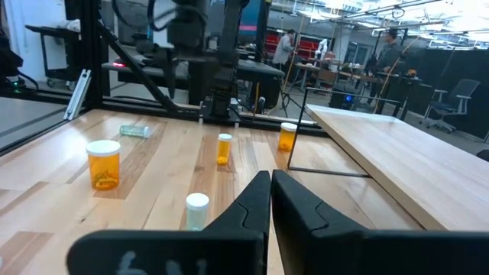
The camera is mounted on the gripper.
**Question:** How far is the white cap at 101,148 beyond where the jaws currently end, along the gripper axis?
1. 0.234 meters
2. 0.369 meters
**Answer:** 1

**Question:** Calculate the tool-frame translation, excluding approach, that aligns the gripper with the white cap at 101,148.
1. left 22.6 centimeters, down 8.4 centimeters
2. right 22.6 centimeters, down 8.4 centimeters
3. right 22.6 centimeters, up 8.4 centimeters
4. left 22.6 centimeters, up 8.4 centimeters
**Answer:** 1

